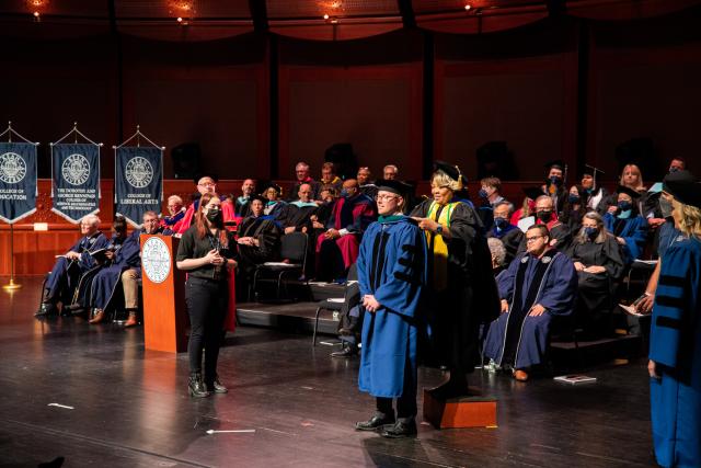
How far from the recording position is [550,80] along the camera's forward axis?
14.0m

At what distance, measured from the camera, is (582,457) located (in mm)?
5227

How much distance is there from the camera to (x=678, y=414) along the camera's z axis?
479 centimetres

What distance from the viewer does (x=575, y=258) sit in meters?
9.04

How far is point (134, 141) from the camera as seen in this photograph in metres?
15.9

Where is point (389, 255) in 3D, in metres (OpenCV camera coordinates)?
(0.23, 0.13, 5.59)

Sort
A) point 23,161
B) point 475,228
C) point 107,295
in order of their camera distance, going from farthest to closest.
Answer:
point 23,161
point 107,295
point 475,228

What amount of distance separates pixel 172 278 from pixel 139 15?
8.29 metres

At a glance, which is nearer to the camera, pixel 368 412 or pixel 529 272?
pixel 368 412

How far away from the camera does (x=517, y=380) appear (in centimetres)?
739

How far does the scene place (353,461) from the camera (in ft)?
16.6

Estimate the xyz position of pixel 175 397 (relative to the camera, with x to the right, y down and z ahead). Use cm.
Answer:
(-123, 115, 663)

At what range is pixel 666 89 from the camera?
42.2 ft

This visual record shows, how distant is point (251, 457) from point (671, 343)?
2300 millimetres

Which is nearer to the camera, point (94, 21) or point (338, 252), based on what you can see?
point (338, 252)

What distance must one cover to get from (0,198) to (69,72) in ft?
12.6

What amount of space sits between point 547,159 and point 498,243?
551 cm

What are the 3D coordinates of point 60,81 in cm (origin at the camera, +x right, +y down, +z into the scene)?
(-488, -256, 1581)

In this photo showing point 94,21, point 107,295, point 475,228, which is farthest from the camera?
point 94,21

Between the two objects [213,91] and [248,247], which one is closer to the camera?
[248,247]

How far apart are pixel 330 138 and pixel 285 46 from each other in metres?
1.74

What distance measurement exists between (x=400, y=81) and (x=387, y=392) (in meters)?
10.5

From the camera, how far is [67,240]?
567 inches
